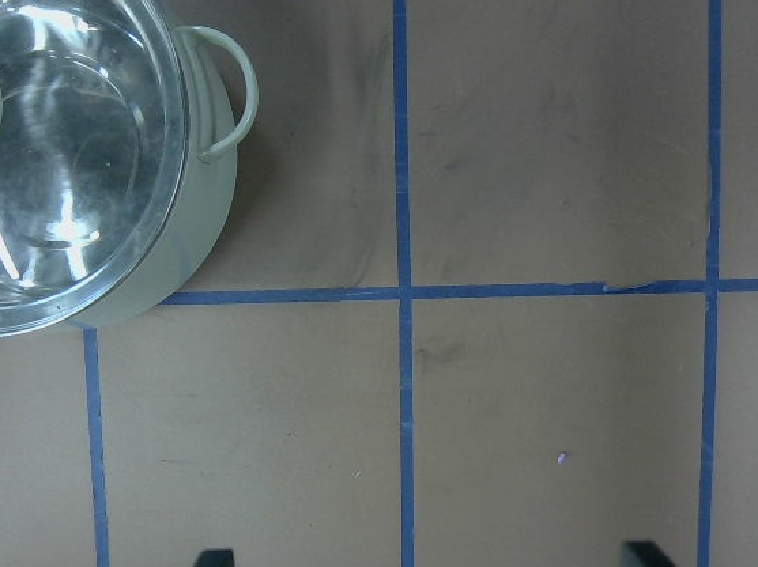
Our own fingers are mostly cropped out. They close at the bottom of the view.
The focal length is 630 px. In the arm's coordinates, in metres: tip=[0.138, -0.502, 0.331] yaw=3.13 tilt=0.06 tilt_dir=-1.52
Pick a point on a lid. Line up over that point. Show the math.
Lid: pixel (63, 123)
Where the gripper would land: (395, 385)
Error right in the image ~ -0.207 m
Error up in the image ~ 0.180 m
Image right, in the arm's axes = (cos(yaw), sin(yaw)) = (cos(3.13), sin(3.13)) = (-1.000, 0.012)
Image up, in the arm's axes = (-sin(yaw), cos(yaw)) = (-0.012, -1.000)
Move = error right * image right + error up * image up = -0.207 * (-1.000, 0.012) + 0.180 * (-0.012, -1.000) = (0.205, -0.182) m
Goal = tip + move = (0.138, -0.502) + (0.205, -0.182) = (0.343, -0.684) m
Distance to move = sqrt(0.205**2 + (-0.182)**2) = 0.274 m
Already lined up (within 0.02 m)? 0.274 >= 0.02, so no
